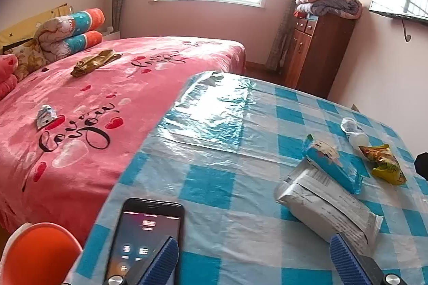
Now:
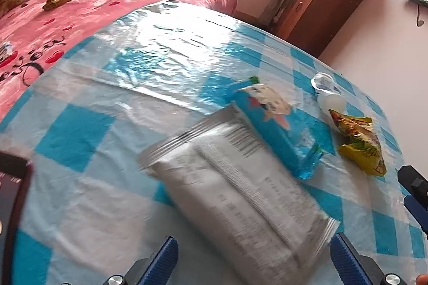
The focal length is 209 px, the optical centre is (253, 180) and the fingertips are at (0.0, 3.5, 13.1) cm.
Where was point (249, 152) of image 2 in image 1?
[326, 184]
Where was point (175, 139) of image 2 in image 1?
[285, 182]
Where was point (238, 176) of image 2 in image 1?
[327, 197]
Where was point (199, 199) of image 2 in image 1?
[313, 211]
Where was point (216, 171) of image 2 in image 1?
[315, 195]
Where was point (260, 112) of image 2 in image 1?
[325, 159]
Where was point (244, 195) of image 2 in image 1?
[333, 205]
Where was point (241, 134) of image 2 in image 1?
[319, 174]
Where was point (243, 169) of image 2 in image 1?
[327, 193]
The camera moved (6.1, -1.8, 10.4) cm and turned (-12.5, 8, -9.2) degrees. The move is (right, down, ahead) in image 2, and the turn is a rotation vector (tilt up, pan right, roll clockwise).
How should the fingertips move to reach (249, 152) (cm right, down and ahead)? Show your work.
In image 1: (326, 184)
Lens distortion: too large to triangulate
Estimated depth ≈ 14.7 cm
Right of the camera = (x - centre x) * depth / focal length = (249 - 253) * 14.7 / 209 = -0.3 cm
Down from the camera = (y - centre y) * depth / focal length = (152 - 180) * 14.7 / 209 = -2.0 cm
From the fingertips = (right, down, depth) - fingertips = (-0.3, -2.0, 14.7) - (0.0, 3.5, 13.1) = (-0.3, -5.5, 1.6) cm
Would the fingertips close on that exact spot? no
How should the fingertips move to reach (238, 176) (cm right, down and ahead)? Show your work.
In image 1: (327, 197)
Lens distortion: too large to triangulate
Estimated depth ≈ 13.2 cm
Right of the camera = (x - centre x) * depth / focal length = (238 - 253) * 13.2 / 209 = -0.9 cm
Down from the camera = (y - centre y) * depth / focal length = (176 - 180) * 13.2 / 209 = -0.3 cm
From the fingertips = (right, down, depth) - fingertips = (-0.9, -0.3, 13.2) - (0.0, 3.5, 13.1) = (-0.9, -3.8, 0.1) cm
Would the fingertips close on that exact spot? no
